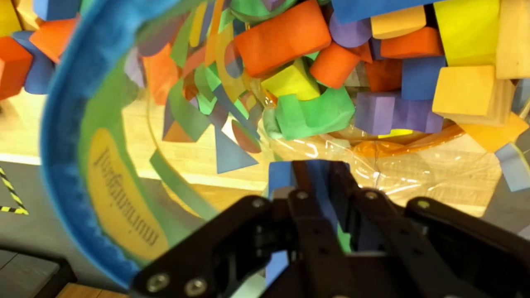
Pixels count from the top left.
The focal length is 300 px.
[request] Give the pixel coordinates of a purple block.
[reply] column 374, row 112
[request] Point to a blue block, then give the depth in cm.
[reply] column 280, row 172, 17 cm
